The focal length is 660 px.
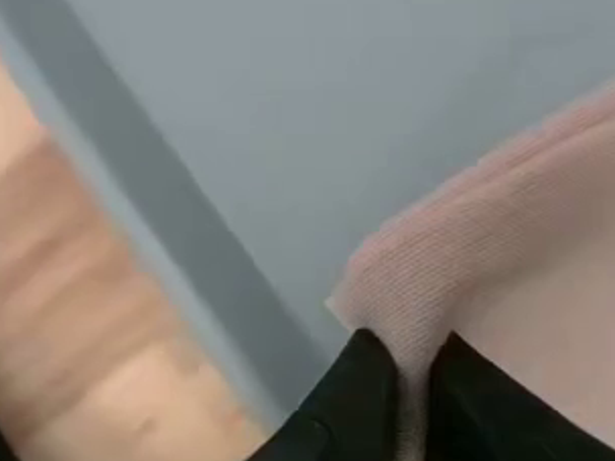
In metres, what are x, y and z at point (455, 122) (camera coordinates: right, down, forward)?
(0.044, -0.032, 0.194)

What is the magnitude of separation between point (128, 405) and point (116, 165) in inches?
3.29

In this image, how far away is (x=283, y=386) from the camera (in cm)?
20.2

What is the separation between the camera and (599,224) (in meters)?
0.14

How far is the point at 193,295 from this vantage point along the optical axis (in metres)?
0.20

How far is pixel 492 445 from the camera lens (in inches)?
2.58

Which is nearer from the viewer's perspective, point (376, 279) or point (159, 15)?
point (376, 279)

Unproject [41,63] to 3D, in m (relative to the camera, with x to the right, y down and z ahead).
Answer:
(-0.084, -0.053, 0.215)

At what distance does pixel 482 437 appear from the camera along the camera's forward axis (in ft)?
0.22

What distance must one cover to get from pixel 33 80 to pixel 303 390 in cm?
12.9

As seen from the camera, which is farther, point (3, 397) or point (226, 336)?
point (3, 397)

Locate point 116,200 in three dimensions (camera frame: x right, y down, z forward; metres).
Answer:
(-0.058, -0.009, 0.206)

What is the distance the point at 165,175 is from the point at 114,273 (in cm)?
4.0

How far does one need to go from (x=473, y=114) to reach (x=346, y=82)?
4.0cm

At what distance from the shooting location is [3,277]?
24.2cm

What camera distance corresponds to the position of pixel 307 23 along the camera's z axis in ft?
0.67

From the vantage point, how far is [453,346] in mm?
95

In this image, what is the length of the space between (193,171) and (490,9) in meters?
0.10

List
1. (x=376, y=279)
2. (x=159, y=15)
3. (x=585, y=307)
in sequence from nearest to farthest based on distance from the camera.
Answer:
(x=376, y=279) → (x=585, y=307) → (x=159, y=15)

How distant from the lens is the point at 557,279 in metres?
0.14

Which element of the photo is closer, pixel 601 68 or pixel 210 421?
pixel 601 68

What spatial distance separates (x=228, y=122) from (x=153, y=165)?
2.7cm

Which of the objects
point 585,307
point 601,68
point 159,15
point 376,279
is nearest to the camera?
point 376,279
